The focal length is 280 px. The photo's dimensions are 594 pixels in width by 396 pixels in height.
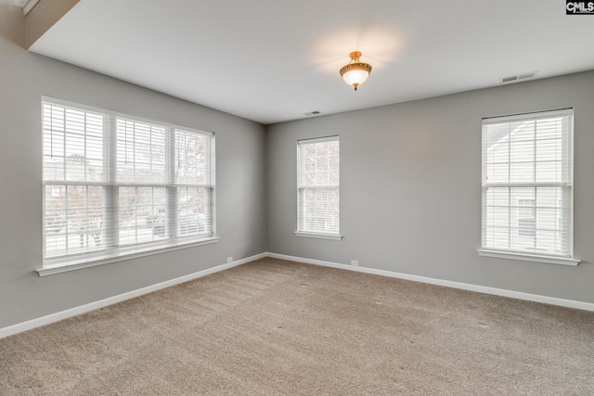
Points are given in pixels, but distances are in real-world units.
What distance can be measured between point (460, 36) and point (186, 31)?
7.92 feet

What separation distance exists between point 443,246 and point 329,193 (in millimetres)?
2037

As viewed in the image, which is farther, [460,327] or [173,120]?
[173,120]

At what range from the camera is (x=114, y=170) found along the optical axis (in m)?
3.42

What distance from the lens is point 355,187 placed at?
4812mm

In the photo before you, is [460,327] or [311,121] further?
[311,121]

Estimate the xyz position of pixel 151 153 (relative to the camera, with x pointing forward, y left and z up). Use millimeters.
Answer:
(3840, 1989, 610)

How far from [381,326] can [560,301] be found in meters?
2.34

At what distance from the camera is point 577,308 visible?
10.7 feet

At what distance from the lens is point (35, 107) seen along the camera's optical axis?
111 inches

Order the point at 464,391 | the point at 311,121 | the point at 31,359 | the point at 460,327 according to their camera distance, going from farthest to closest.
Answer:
1. the point at 311,121
2. the point at 460,327
3. the point at 31,359
4. the point at 464,391

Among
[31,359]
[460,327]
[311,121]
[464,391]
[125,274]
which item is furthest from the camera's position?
[311,121]

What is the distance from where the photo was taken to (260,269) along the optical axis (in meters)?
4.88

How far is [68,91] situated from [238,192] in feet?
9.19

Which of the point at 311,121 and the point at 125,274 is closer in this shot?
the point at 125,274

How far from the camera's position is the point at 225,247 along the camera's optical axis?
494cm

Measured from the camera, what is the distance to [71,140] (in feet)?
10.1

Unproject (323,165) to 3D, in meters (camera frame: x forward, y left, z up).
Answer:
(5.21, -0.49, 0.60)

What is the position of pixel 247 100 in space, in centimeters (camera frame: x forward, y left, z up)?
(424, 75, 147)

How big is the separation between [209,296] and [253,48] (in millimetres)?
2966

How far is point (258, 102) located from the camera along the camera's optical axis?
433 centimetres

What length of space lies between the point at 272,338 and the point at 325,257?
105 inches

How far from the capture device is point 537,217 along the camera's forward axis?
3525 mm
